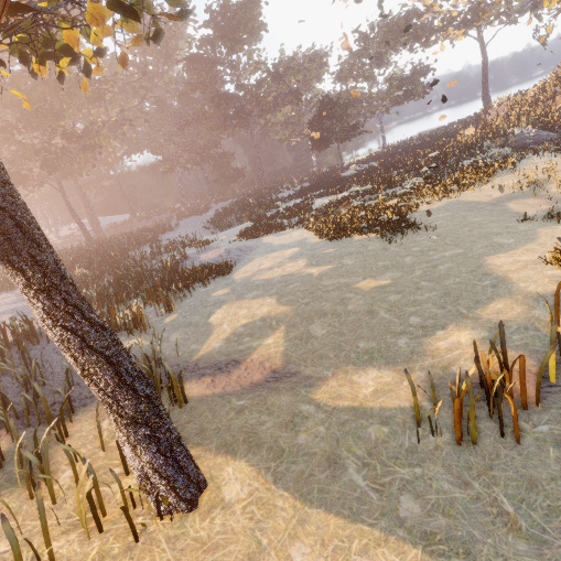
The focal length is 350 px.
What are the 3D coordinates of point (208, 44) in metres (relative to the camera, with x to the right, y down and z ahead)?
(-10.07, -32.72, 48.07)

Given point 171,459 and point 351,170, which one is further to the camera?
point 351,170

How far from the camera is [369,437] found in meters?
5.93

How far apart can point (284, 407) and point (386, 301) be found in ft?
15.4

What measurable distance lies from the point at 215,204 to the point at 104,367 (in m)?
61.5

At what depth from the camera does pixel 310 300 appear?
457 inches

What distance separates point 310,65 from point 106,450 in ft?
223

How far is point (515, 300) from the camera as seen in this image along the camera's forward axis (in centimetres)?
860

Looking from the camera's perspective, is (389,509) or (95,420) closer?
(389,509)

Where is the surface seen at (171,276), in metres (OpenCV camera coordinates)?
(-6.04, -0.25, 18.94)

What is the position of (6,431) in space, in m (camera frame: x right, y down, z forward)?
(-5.80, 3.19, 7.00)

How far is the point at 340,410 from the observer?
21.8ft

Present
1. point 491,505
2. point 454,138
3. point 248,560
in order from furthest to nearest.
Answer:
point 454,138 → point 491,505 → point 248,560

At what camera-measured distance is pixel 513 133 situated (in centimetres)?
3062

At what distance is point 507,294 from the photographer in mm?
8900

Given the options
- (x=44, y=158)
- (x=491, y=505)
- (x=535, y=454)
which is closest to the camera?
(x=491, y=505)

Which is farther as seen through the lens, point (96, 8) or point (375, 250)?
point (375, 250)

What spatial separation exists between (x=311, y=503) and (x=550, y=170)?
19.9m

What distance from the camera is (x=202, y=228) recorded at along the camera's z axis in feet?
133

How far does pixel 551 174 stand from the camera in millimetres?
16797

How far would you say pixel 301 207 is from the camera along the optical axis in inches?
1123

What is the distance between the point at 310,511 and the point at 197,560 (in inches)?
60.1

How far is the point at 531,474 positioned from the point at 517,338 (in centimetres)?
323
